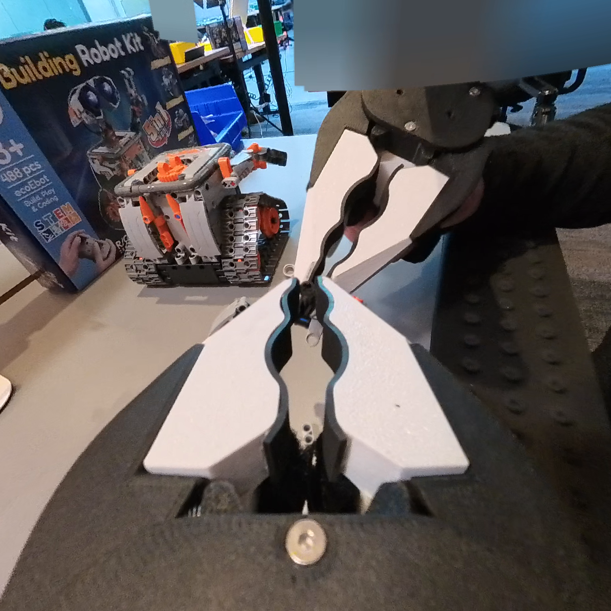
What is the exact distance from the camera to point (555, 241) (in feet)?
0.961

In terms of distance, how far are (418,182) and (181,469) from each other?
0.555 feet

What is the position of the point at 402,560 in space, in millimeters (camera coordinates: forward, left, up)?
(46, -14, -37)

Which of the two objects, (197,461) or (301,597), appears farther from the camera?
(197,461)

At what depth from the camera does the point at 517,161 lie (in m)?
0.268

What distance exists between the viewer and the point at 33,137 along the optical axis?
33.3cm

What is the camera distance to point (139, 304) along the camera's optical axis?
361 millimetres

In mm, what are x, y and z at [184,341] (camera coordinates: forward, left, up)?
(306, 113, -34)

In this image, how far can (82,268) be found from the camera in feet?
1.310

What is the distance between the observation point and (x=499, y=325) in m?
0.233

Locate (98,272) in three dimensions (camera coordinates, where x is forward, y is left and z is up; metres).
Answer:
(0.419, 0.262, 0.041)

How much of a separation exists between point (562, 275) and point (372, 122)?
0.202 metres

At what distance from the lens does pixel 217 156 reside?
31.7 cm

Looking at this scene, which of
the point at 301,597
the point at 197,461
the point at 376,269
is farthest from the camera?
the point at 376,269

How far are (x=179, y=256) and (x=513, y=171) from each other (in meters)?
0.314

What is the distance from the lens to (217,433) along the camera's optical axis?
6.9cm

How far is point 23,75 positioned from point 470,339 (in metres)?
0.461

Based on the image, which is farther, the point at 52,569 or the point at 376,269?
the point at 376,269

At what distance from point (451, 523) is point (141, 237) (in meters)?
0.336

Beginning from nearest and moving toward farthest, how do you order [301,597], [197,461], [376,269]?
[301,597]
[197,461]
[376,269]

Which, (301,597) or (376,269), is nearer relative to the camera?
(301,597)

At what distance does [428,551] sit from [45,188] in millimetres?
448

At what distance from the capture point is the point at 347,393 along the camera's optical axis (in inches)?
3.08
